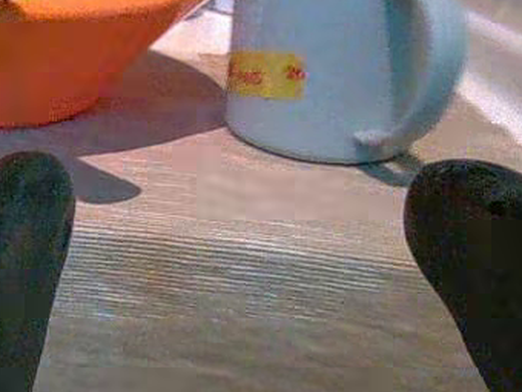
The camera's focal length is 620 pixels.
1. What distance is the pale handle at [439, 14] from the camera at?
18 cm
